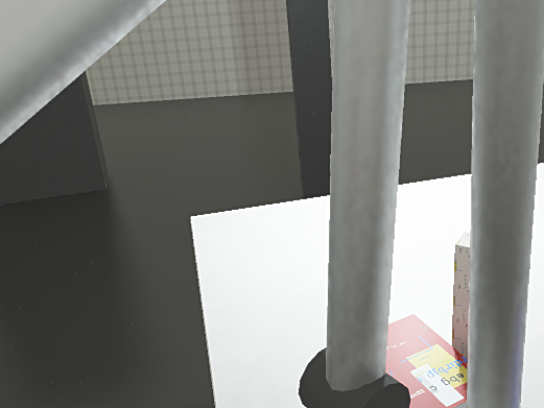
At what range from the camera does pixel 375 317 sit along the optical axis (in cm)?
67.9

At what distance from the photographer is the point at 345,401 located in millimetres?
709

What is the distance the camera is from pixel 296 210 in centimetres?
148.0

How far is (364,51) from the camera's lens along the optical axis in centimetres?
57.6

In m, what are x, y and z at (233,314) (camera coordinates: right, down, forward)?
(-0.061, 0.177, 1.190)

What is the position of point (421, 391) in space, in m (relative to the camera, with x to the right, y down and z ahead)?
(0.194, 0.245, 0.950)

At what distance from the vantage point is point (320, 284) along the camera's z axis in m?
1.24

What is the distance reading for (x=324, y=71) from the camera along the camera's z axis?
246.4cm

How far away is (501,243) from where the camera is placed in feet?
1.94

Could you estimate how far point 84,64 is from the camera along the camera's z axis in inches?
15.69

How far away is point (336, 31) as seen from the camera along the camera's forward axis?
1.933 feet
